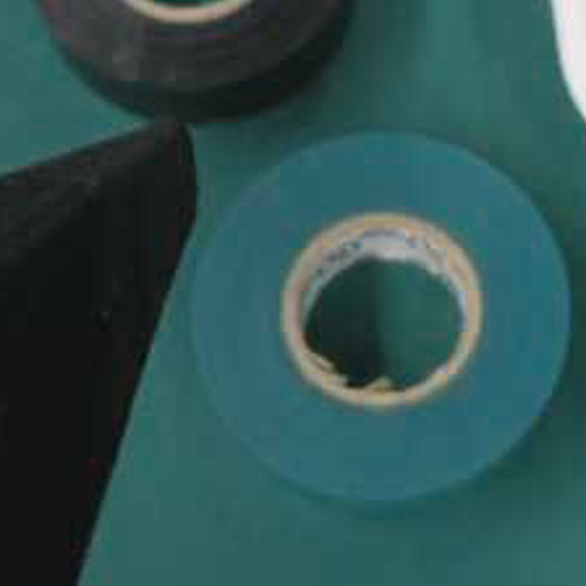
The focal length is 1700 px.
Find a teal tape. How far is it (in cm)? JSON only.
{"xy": [493, 354], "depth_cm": 31.5}
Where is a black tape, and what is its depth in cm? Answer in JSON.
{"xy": [87, 14], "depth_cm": 33.4}
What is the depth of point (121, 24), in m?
0.334
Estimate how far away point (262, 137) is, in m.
0.344
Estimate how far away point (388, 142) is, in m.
0.329
